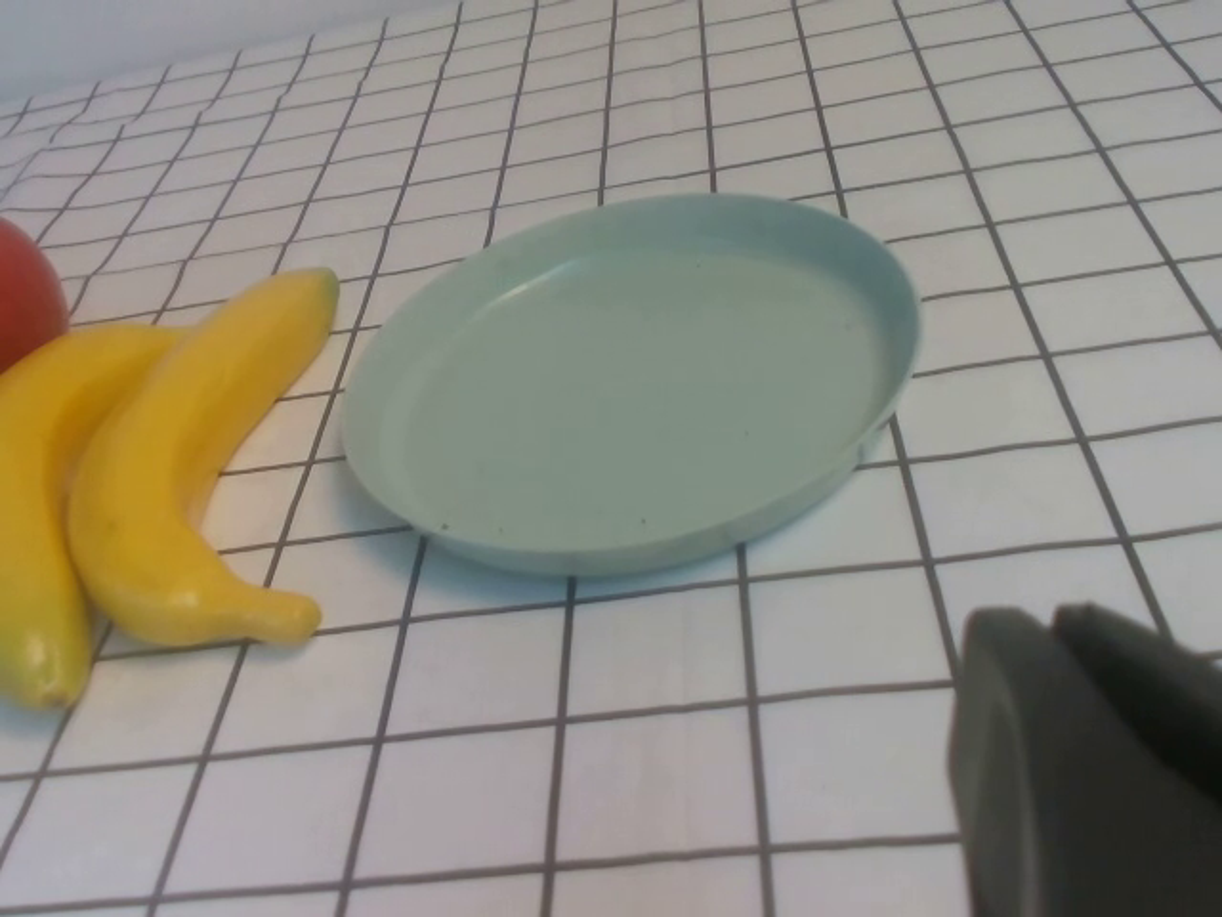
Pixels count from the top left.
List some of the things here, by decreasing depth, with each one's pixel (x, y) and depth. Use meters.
1. yellow banana: [52, 400]; 0.405 m
2. light green plate: [644, 384]; 0.405 m
3. yellow banana: [136, 551]; 0.344 m

